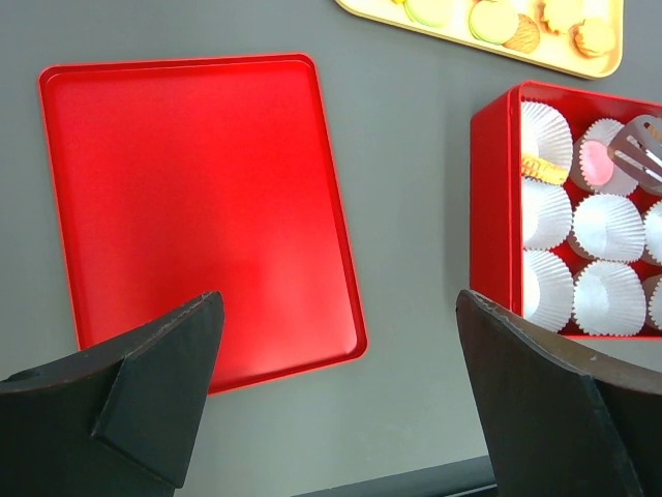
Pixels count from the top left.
Which sideways direction should the gripper take to line up with the pink cookie near (x=596, y=163)?
A. left B. right
Answer: B
Which side of the frame must the yellow tray near (x=557, y=52) be shifted toward so it is in line with the gripper?
A. left B. right
Answer: A
To widen the gripper's gap from the pale orange cookie near (x=524, y=40), is a move to the left or to the right needed?
A. left B. right
Answer: A
The red box near (x=498, y=245) left or right of gripper?
A. left B. right
Answer: B
After a forward step of 400 mm, would the gripper's fingertips sit short of the pink cookie near (x=596, y=163)?
A. Yes B. No
Answer: B
